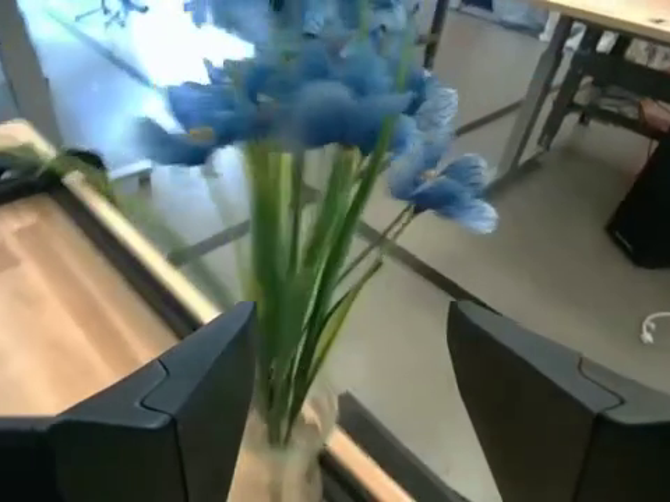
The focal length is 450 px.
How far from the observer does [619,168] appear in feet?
8.15

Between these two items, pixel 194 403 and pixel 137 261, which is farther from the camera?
pixel 137 261

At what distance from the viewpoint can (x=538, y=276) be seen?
176.5 cm

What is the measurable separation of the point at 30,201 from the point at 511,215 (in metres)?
1.94

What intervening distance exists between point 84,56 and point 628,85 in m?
3.05

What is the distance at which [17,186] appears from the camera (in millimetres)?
471

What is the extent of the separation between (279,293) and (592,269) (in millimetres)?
1980

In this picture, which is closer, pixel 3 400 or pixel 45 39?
pixel 3 400

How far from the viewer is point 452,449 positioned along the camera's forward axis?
1.23m

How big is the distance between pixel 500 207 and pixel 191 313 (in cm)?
195.1

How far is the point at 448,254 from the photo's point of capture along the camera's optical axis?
181.5cm

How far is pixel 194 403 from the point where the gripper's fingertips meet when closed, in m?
0.05

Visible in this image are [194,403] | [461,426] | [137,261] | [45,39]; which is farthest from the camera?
[45,39]

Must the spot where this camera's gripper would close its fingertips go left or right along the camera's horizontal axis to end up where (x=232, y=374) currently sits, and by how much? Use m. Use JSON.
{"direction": "left", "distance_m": 0.025}

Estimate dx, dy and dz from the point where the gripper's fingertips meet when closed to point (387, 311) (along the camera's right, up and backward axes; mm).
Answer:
(171, -190, -1456)

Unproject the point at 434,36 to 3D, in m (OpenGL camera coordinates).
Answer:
(0.700, 1.506, -3.182)

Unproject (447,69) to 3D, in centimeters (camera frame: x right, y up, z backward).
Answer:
(83.2, 135.2, -336.9)

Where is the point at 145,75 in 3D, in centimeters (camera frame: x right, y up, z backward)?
(-111.3, 103.0, -261.2)

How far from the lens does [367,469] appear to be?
0.30m

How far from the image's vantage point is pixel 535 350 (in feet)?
0.26

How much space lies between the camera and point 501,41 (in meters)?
4.00

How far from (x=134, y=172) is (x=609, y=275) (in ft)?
6.50

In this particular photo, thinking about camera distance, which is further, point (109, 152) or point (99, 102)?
point (99, 102)

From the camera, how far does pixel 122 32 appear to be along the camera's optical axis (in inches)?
124.30

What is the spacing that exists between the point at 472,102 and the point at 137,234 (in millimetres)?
2873

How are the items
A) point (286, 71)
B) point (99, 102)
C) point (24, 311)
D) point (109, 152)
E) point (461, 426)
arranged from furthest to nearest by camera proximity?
point (99, 102), point (109, 152), point (461, 426), point (24, 311), point (286, 71)

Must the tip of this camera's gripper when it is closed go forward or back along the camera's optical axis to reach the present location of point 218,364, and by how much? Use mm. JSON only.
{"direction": "back", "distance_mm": 36}
